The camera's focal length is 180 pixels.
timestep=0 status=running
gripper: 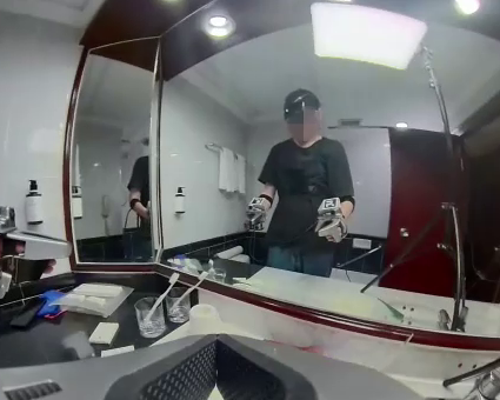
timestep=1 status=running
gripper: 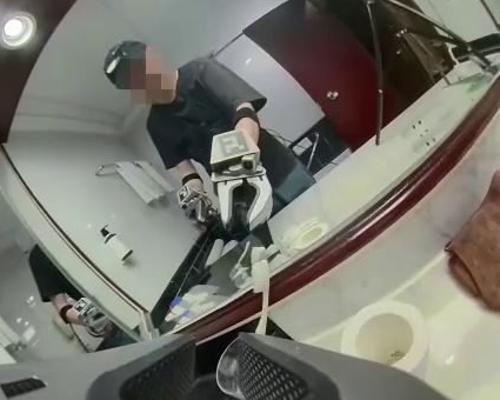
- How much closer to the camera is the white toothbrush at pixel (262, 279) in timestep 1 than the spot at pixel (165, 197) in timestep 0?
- 83.6 cm.
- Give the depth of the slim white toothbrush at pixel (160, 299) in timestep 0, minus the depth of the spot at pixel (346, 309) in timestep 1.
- 19.8 cm.
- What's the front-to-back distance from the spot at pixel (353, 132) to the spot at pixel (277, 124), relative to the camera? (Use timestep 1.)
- 69.6 cm.
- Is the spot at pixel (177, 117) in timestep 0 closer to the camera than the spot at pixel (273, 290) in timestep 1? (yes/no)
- No.
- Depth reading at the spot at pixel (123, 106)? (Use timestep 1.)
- 128.0 cm.
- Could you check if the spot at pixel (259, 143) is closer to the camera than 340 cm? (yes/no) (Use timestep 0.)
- Yes.
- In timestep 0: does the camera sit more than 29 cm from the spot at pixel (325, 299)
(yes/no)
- Yes.
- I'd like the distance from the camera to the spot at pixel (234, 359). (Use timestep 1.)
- 16.2 cm.
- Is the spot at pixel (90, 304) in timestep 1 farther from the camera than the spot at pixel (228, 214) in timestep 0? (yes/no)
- No.
